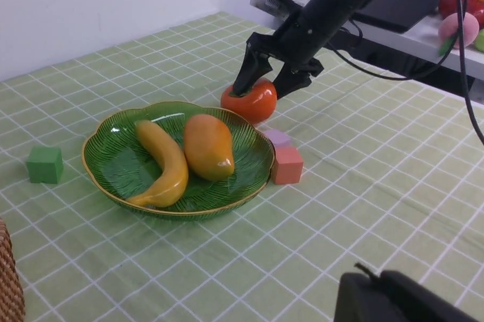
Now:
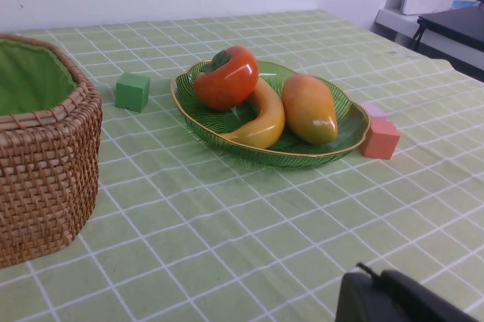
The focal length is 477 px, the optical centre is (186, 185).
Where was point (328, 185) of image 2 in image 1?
[245, 226]
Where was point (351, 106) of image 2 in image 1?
[257, 135]
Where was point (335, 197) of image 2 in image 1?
[253, 239]
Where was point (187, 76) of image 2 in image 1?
[97, 137]
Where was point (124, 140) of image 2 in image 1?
[45, 222]
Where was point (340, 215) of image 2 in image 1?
[259, 258]
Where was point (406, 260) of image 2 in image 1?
[321, 294]
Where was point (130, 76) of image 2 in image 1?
[39, 151]
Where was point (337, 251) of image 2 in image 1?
[258, 301]
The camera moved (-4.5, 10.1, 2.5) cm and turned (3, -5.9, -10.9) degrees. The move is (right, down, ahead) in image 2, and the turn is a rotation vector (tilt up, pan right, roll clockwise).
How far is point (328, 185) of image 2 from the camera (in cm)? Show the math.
Same point in image 1: (245, 226)
Lens distortion: small
Without the rotation = (245, 226) rotated by (-3, 5.9, 10.9) degrees = (284, 268)
Disparity in y = 268 - 185 = 83 px
Pixels from centre = 268 - 185 = 83 px
Depth = (focal length · move down - pixels from centre · move ahead) / disparity = (477 · 10.1 - 83 · 2.5) / 83 = (4817.7 - 207.5) / 83 = 4610.2 / 83 = 55.5 cm
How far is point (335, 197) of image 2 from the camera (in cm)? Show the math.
Same point in image 1: (253, 239)
Lens distortion: small
Without the rotation = (253, 239) rotated by (-3, 5.9, 10.9) degrees = (290, 282)
Disparity in y = 282 - 197 = 85 px
Pixels from centre = 282 - 185 = 97 px
Depth = (focal length · move down - pixels from centre · move ahead) / disparity = (477 · 10.1 - 97 · 2.5) / 85 = (4817.7 - 242.5) / 85 = 4575.2 / 85 = 53.8 cm
